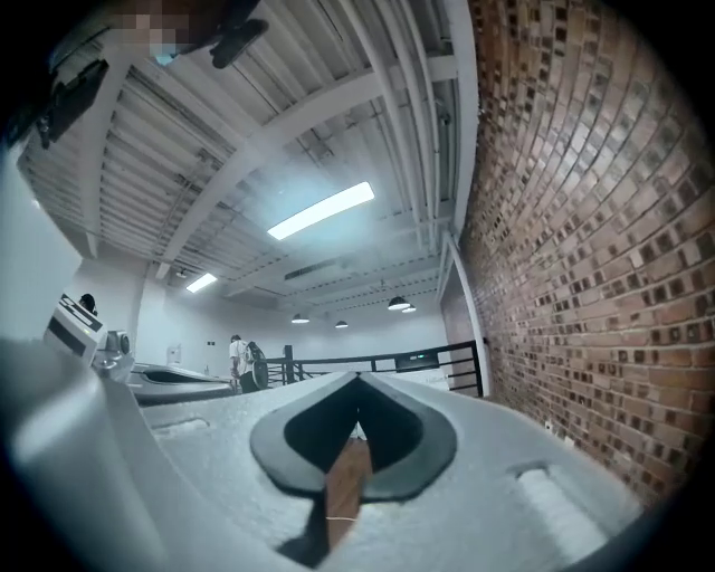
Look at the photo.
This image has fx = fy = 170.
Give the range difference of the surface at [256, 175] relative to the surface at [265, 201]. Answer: around -38 cm
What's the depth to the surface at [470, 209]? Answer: around 147 cm
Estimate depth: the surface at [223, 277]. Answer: around 363 cm
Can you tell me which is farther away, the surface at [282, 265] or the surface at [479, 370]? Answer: the surface at [282, 265]
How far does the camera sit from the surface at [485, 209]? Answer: around 118 cm
